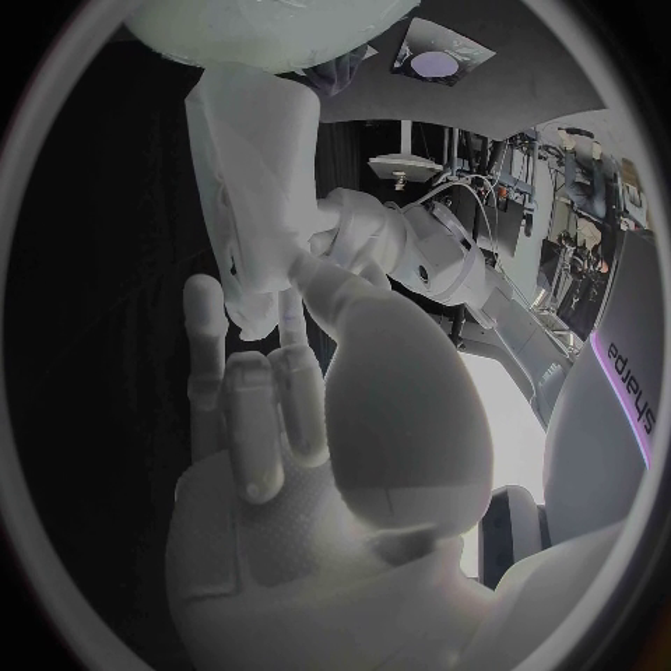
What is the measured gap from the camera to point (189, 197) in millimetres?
379

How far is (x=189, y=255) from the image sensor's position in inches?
16.86

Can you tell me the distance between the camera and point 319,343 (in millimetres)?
1756

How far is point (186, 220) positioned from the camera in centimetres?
39.2

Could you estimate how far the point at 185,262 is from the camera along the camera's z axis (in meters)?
0.419

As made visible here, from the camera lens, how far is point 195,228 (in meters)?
0.425

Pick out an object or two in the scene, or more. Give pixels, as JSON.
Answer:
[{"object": "balloon", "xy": [267, 28]}, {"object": "mask", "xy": [245, 183]}]
